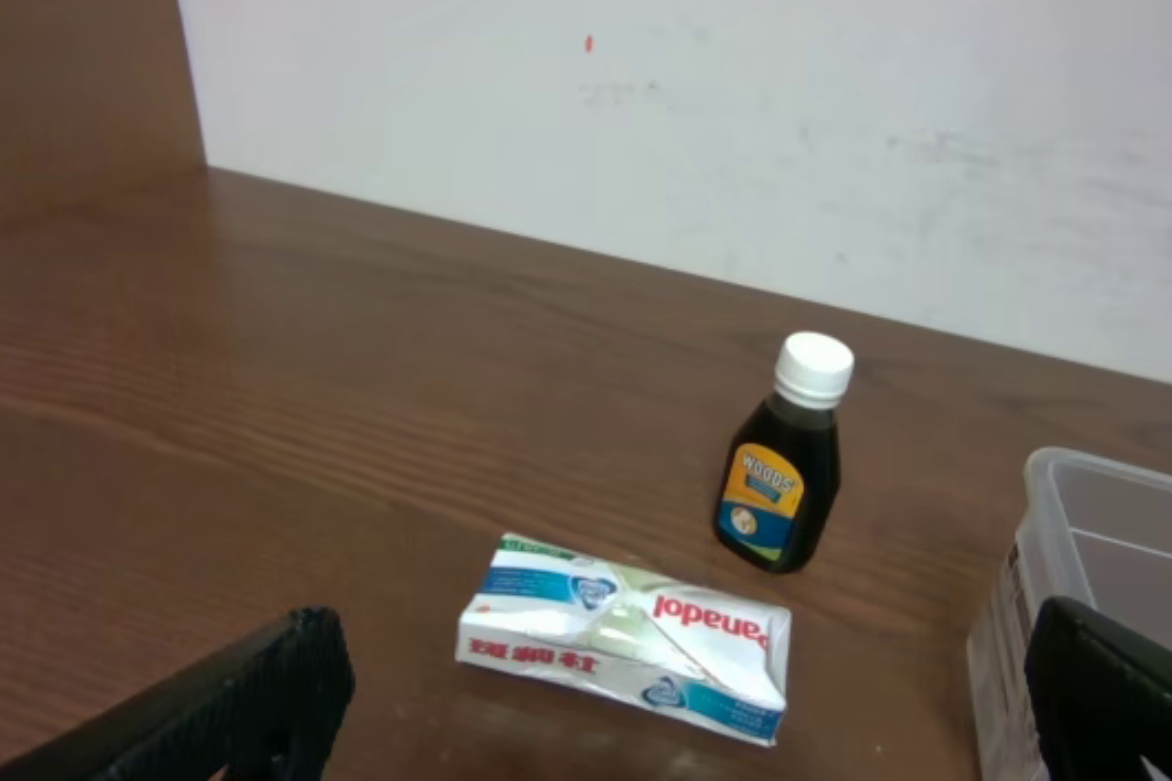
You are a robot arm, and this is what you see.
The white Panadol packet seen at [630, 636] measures 4.7 cm across.
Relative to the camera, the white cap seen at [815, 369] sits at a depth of 28.9 cm.
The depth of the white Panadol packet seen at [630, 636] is 25.9 cm.
